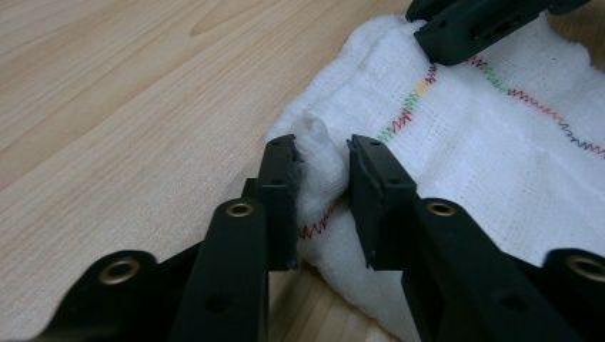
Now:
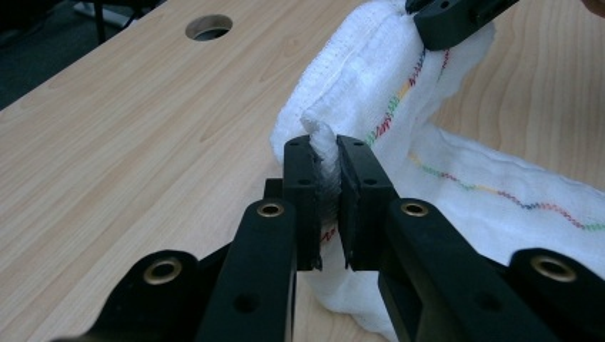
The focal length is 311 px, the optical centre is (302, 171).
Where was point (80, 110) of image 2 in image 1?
out of view
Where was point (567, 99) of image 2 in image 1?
out of view
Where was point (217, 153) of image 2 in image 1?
[217, 59]
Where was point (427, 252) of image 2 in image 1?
on the gripper
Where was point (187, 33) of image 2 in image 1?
out of view
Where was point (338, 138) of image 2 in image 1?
moved
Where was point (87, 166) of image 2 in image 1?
out of view
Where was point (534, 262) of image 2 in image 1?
on the gripper
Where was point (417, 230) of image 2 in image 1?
on the gripper
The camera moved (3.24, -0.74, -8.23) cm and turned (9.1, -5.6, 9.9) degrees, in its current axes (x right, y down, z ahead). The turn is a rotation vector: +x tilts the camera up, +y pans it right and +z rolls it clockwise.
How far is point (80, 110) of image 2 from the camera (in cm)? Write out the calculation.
Match in image 1: out of view, so can't triangulate
Depth ≈ 26.0 cm
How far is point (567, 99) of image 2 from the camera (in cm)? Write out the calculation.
Match in image 1: out of view, so can't triangulate
Depth ≈ 23.4 cm
